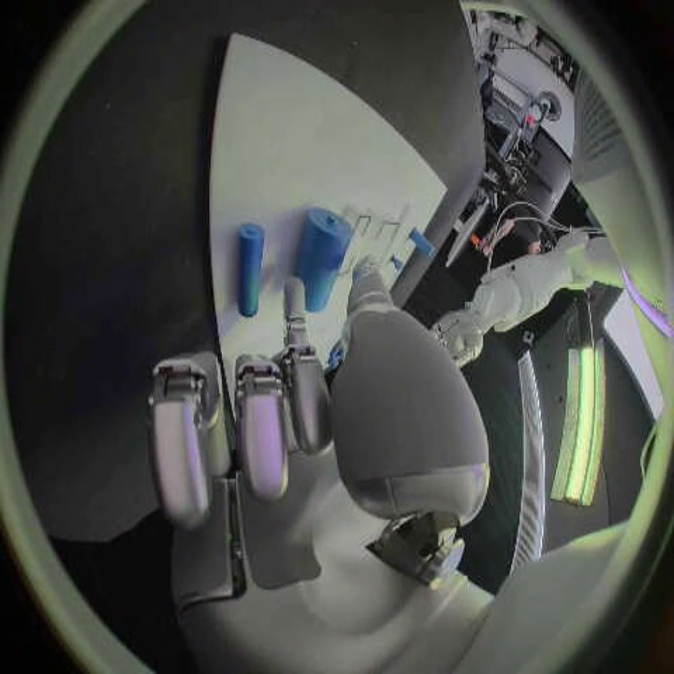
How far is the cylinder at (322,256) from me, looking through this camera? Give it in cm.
12.6 cm
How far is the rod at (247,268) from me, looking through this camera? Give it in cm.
9.8 cm
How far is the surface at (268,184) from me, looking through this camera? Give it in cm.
9.0 cm
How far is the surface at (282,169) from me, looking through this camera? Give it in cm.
8.9 cm
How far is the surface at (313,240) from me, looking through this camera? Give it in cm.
12.0 cm
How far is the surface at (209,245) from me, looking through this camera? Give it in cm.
8.7 cm
